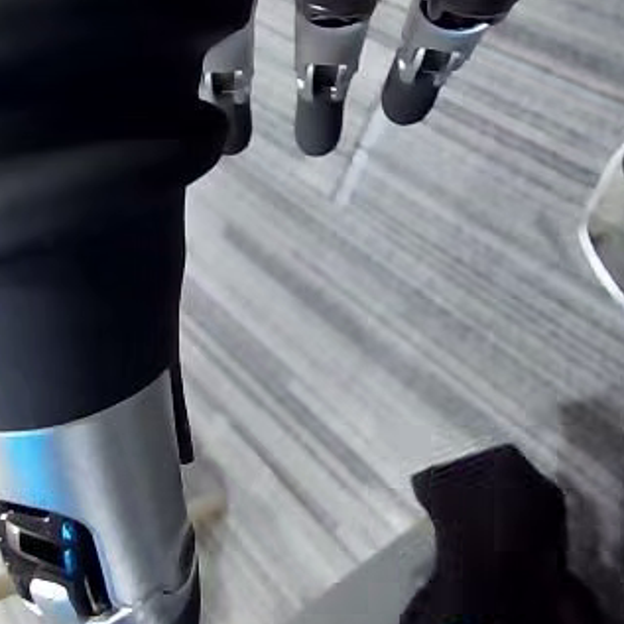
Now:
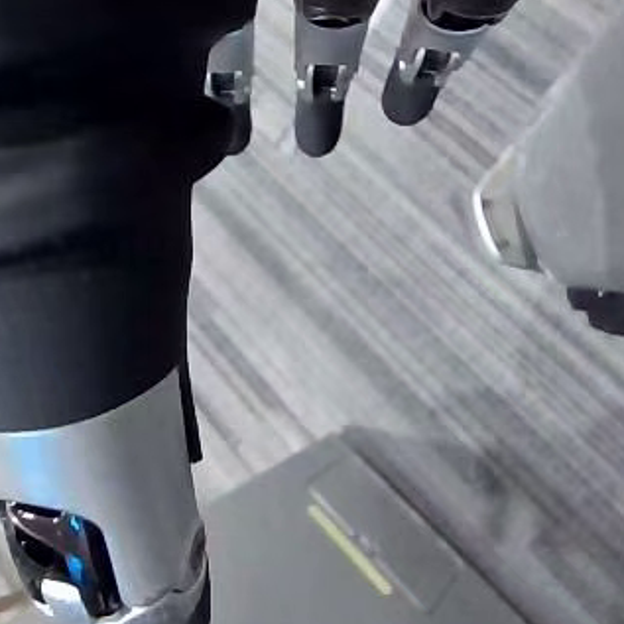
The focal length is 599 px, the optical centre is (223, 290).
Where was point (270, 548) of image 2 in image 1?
out of view
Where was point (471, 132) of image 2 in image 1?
[547, 144]
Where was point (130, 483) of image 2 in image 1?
on the gripper
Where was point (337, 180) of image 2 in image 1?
[400, 221]
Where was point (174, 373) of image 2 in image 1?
on the gripper
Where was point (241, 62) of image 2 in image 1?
on the gripper
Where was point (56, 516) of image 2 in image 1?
on the gripper
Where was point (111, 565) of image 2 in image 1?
on the gripper
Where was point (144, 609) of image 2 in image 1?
on the gripper
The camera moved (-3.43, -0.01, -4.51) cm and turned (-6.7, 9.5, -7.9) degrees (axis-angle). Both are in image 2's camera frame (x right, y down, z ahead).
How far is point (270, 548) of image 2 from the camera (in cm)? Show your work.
In image 1: out of view, so can't triangulate
Depth ≈ 46.0 cm
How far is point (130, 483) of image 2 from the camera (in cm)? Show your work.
In image 1: it moves with the camera, so can't triangulate
Depth ≈ 6.6 cm
